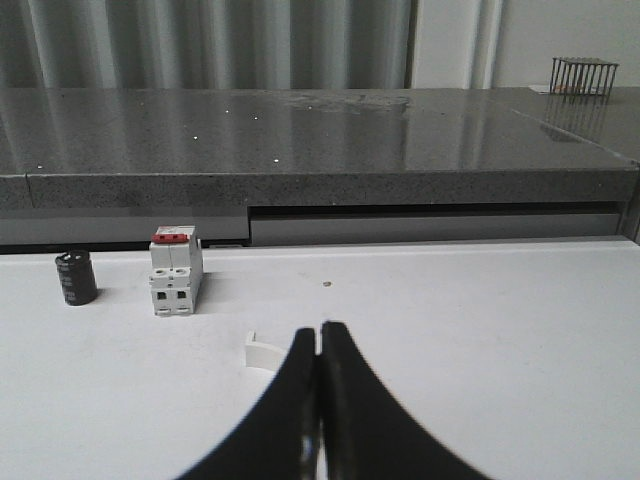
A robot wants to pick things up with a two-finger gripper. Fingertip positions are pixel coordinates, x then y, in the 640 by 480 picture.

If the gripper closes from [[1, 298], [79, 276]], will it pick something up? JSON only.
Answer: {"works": false, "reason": "finger_hits_object"}

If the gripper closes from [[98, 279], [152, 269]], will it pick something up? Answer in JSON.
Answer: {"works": false, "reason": "finger_hits_object"}

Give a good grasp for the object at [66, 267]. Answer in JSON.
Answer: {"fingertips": [[49, 290], [107, 277]]}

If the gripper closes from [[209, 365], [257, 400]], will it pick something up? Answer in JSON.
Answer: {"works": false, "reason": "misses"}

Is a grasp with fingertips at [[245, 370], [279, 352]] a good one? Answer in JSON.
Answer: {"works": true}

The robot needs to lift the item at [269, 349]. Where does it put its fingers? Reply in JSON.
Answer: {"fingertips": [[238, 344], [287, 373]]}

